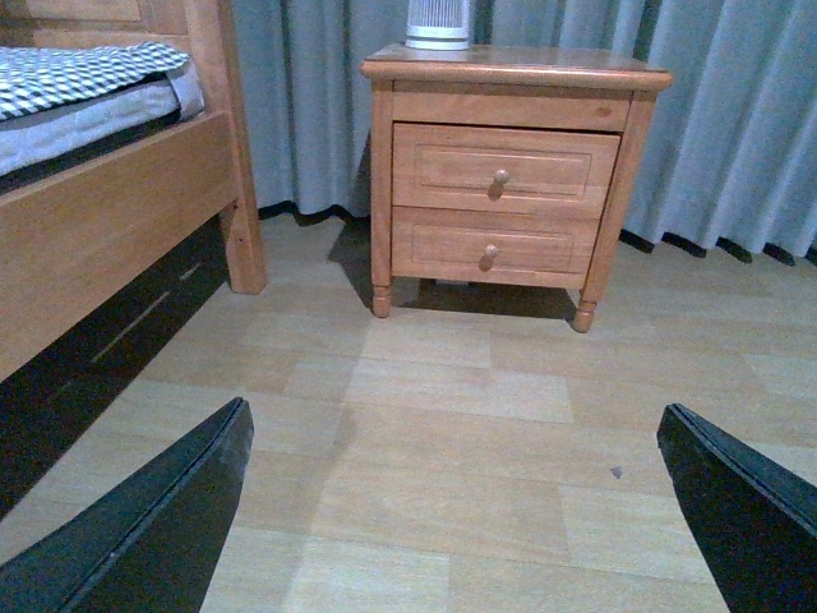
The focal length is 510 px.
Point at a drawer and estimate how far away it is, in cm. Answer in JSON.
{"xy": [449, 166], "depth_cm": 86.8}
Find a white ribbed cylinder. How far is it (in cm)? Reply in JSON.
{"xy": [438, 22], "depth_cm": 90.0}
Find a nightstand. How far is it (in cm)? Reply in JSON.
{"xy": [506, 147], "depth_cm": 84.2}
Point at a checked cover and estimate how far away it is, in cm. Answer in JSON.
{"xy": [41, 79], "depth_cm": 57.5}
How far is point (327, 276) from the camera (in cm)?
119.6
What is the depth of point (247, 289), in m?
1.087
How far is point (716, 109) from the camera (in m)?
1.132
